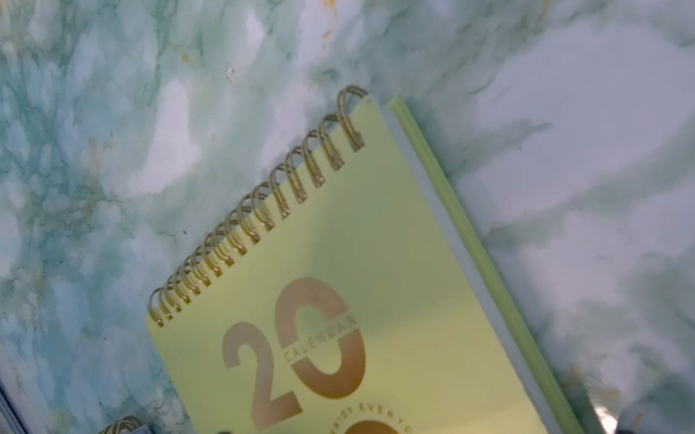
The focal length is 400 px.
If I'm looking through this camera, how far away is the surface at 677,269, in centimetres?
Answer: 7.0 centimetres.
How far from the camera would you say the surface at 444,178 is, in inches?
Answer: 3.9 inches.
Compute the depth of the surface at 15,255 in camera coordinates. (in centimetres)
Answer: 29.5 centimetres.
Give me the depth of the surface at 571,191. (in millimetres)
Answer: 81 millimetres.
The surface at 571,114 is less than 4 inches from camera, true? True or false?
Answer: True.
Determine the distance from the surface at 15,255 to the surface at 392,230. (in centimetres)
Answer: 29.2 centimetres.
